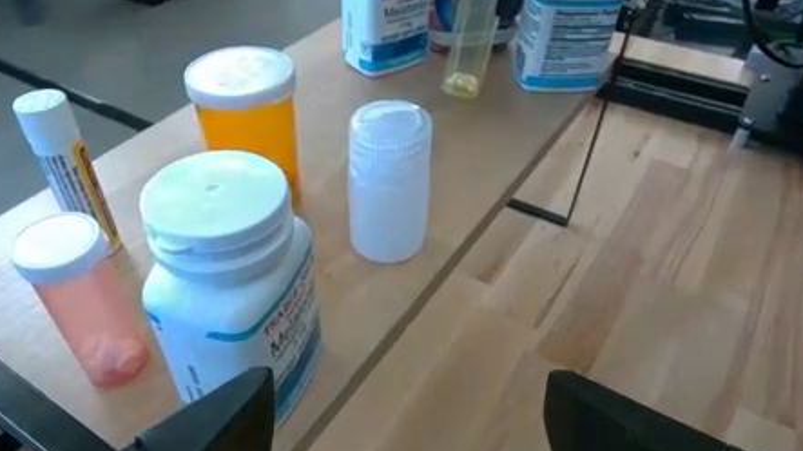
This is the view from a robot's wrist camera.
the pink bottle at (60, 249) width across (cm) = 2.3
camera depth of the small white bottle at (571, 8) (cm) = 32.7
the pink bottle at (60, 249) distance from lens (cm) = 17.3
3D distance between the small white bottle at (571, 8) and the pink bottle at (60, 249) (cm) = 29.6
